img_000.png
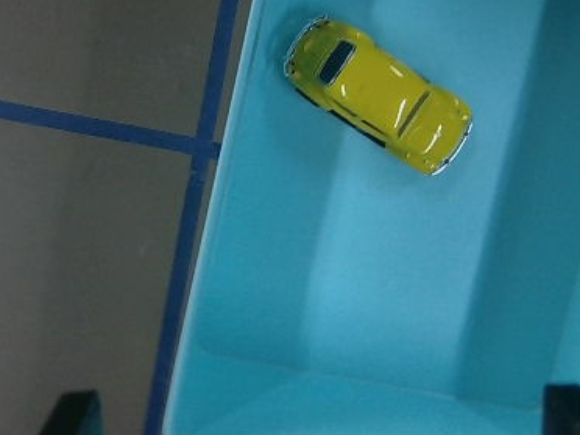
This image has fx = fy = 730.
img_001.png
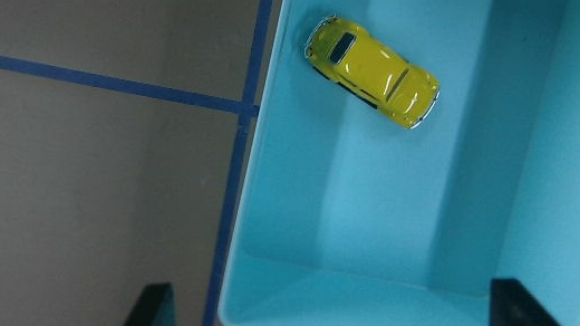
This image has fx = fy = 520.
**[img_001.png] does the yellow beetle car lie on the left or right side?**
right

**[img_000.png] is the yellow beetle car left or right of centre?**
right

